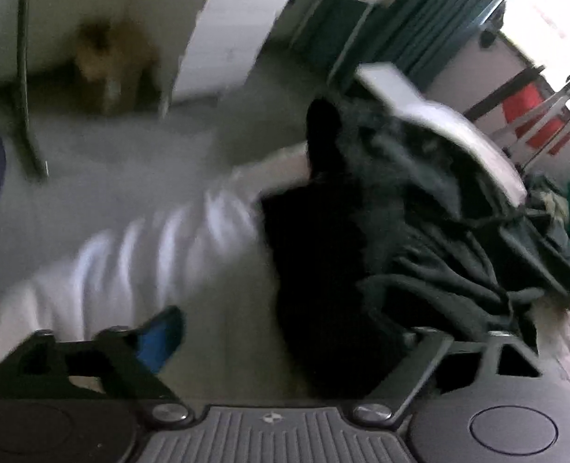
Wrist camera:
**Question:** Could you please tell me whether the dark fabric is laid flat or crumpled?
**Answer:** The dark fabric is crumpled.

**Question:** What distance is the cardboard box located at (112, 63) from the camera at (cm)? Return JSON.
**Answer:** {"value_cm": 102.0}

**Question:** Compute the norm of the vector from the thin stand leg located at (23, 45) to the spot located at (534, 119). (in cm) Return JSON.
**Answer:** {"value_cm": 193.5}

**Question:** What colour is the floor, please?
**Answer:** Grey

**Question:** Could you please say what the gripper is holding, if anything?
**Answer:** Nothing that can be seen

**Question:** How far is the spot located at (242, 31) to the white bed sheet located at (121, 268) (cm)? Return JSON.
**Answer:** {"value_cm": 115.0}

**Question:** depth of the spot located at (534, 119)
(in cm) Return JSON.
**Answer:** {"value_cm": 116.4}

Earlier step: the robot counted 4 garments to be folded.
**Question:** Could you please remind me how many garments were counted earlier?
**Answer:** 4 garments

